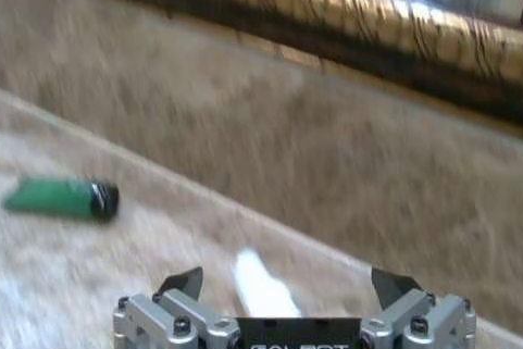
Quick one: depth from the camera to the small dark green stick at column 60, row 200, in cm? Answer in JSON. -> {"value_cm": 31.8}
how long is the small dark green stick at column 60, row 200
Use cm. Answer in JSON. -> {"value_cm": 9.9}
